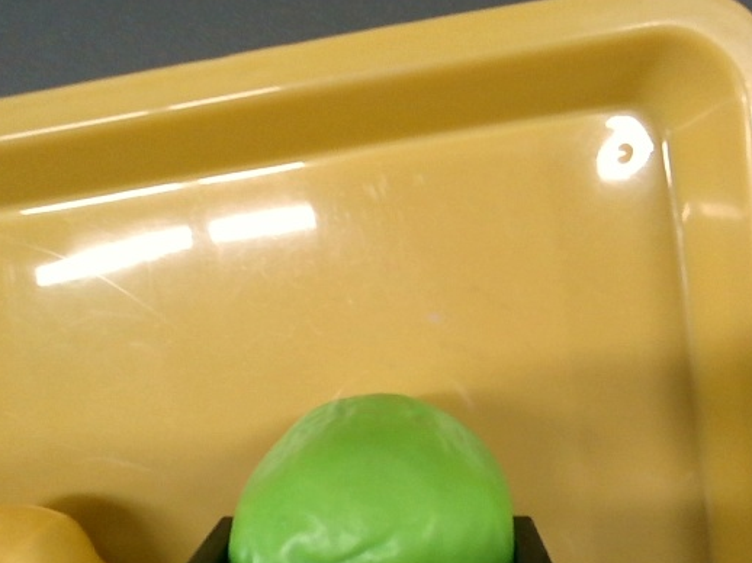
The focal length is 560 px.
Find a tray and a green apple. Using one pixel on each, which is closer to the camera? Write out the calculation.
Tray: at (518, 216), depth ≈ 18.6 cm
Green apple: at (373, 531), depth ≈ 11.3 cm
Depths: 11.3 < 18.6
Answer: green apple
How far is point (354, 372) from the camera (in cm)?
19.4
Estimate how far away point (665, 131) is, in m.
0.177
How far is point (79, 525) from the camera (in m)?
0.192
